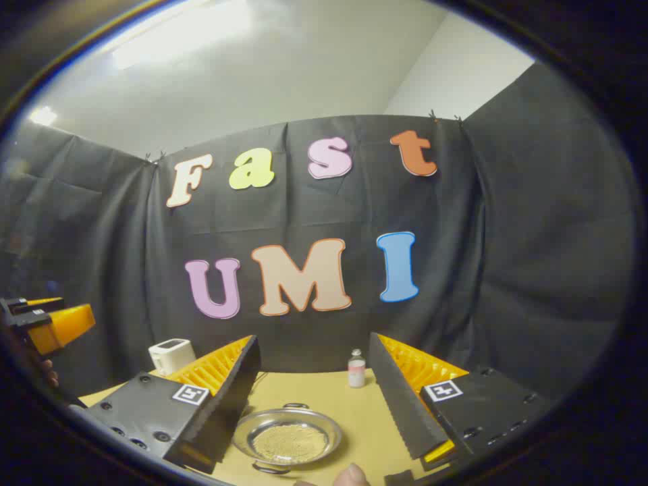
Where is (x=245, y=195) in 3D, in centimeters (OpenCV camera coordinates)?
(-35.0, -24.4, 90.3)

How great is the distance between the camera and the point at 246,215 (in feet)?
2.915

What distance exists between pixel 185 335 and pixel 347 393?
0.776m

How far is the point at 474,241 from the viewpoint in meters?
0.857

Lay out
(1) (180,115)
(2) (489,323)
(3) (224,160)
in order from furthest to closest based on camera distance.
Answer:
1. (1) (180,115)
2. (3) (224,160)
3. (2) (489,323)

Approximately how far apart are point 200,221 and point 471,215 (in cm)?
128.7

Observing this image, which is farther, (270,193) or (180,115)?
(180,115)

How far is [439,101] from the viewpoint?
1067 mm

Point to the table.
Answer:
(353, 412)

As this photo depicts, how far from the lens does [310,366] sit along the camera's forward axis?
0.804 meters

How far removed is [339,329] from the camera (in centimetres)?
82.8

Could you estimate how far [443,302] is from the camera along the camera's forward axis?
83.1 cm

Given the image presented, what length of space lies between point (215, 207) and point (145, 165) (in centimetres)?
69.4

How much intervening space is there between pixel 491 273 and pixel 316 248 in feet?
2.701

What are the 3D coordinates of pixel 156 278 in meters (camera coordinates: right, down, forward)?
(-0.823, 0.194, 0.824)

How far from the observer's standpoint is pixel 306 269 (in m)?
0.861

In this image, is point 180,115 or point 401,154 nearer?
point 401,154

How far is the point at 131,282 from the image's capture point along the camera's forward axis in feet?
2.377
